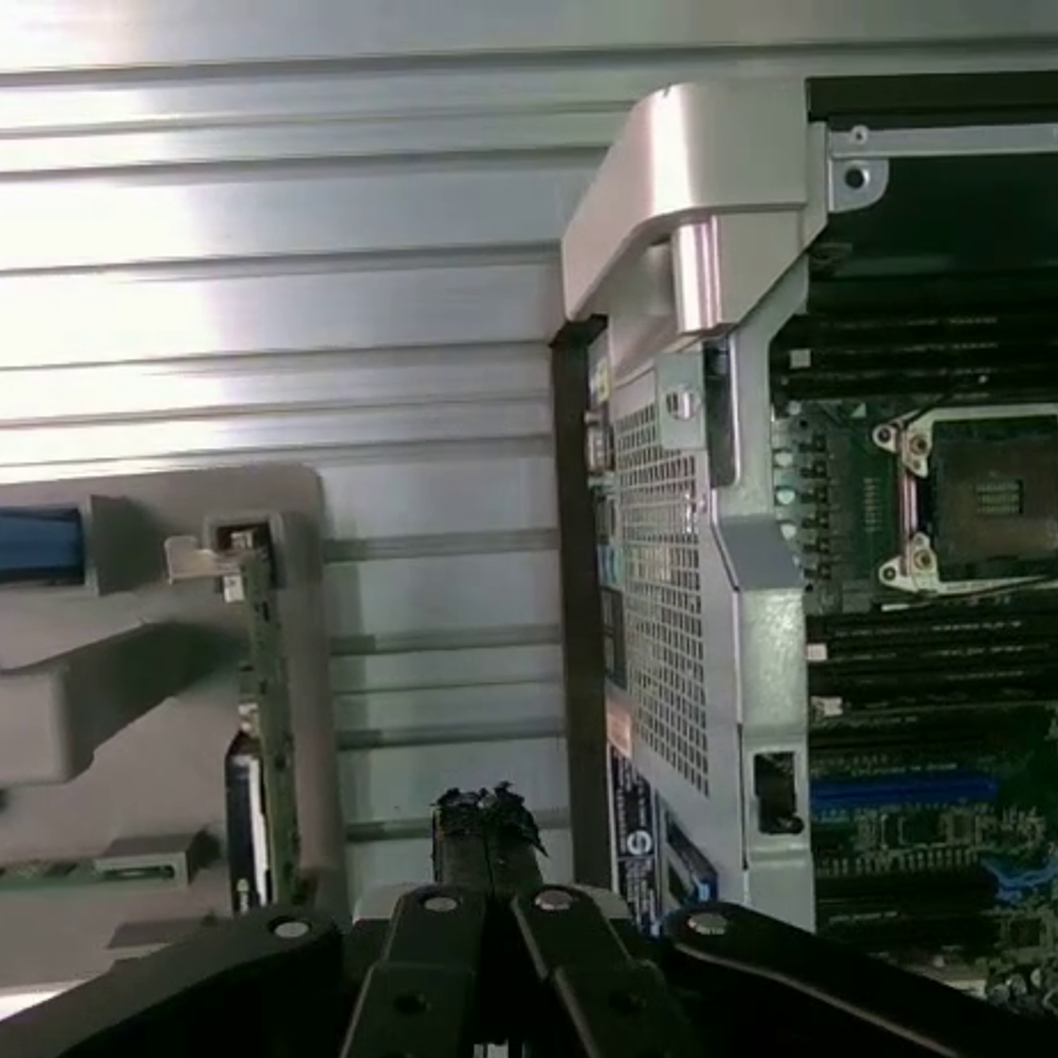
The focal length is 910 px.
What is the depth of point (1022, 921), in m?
0.372
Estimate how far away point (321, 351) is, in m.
0.372
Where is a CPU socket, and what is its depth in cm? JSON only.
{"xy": [1006, 491], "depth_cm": 36.3}
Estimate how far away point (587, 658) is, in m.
0.363
